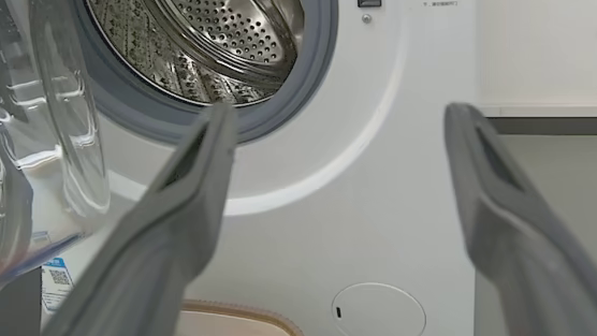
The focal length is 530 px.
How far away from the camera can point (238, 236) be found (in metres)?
0.649

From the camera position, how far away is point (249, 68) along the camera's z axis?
3.117 ft

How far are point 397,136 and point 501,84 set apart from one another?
2.168 ft

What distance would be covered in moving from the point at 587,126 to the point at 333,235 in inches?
29.56

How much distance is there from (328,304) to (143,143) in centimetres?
29.8

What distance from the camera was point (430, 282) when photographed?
2.045 ft

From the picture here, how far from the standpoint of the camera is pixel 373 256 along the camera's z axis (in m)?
0.619

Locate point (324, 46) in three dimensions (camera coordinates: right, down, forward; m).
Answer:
(0.025, -0.120, 0.510)

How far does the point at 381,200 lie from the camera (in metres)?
0.572

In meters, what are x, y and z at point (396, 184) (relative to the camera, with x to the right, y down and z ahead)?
(0.102, 0.016, 0.556)

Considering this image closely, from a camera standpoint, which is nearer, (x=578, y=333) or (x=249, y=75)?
(x=578, y=333)

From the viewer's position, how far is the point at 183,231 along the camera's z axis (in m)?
0.088

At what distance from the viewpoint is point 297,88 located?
1.774 feet

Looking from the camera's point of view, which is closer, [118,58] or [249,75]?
[118,58]

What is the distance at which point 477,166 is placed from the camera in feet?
0.293

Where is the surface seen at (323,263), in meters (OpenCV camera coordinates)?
(0.030, 0.110, 0.644)

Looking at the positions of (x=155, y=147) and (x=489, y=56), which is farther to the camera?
(x=489, y=56)

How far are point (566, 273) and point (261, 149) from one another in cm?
53.2

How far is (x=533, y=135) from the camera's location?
112.3 centimetres

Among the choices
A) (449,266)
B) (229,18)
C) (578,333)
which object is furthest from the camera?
(229,18)

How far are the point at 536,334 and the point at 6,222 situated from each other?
1.107 ft

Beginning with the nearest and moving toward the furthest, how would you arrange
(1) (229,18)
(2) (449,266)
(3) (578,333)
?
(3) (578,333), (2) (449,266), (1) (229,18)

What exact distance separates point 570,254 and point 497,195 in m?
0.014
